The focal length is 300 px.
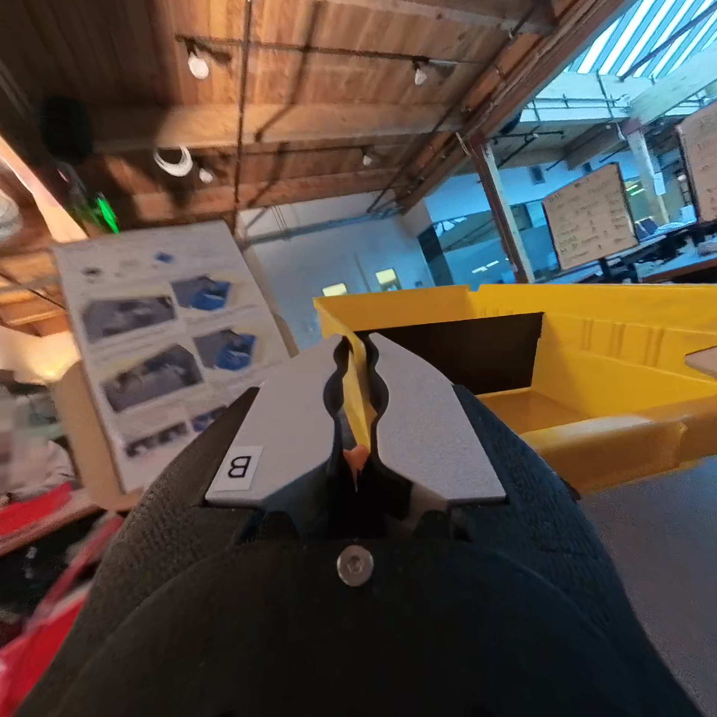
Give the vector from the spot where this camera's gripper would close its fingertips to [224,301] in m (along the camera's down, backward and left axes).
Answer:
(-0.094, -0.399, 0.242)

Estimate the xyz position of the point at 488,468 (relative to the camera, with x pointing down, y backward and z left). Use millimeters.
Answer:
(25, -69, -30)

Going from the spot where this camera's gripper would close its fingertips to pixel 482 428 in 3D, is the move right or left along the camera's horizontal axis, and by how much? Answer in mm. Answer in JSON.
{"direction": "right", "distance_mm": 34}

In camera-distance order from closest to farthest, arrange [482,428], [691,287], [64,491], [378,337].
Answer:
[482,428]
[378,337]
[691,287]
[64,491]

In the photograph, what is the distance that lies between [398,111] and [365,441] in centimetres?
467.7

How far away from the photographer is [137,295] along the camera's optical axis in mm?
503

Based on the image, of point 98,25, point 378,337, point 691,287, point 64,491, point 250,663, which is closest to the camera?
point 250,663

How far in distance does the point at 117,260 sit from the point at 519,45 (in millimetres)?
4975

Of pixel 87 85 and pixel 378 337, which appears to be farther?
pixel 87 85

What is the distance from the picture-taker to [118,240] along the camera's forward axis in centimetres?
53.6

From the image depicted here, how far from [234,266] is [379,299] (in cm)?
36.2

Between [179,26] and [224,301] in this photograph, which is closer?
[224,301]

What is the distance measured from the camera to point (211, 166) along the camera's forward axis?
138.59 inches

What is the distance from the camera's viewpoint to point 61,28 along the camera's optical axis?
6.241 ft

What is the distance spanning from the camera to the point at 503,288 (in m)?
0.32

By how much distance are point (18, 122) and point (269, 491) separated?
281.2 centimetres

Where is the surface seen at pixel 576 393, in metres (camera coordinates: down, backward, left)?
(0.028, -0.244, -0.177)

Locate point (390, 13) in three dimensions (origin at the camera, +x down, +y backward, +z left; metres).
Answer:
(-2.966, -2.587, -0.271)

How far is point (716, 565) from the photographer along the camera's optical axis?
0.722 feet

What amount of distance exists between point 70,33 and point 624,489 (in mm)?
3496

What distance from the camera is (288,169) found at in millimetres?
4127

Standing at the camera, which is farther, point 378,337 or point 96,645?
point 378,337

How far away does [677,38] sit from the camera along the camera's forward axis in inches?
155.81

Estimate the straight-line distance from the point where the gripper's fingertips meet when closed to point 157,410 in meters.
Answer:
0.44

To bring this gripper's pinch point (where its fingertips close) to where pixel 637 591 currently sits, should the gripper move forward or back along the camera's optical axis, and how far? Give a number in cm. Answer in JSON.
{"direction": "forward", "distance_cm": 7.9}

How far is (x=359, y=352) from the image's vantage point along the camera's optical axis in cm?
13.5

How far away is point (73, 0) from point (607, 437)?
3.29 m
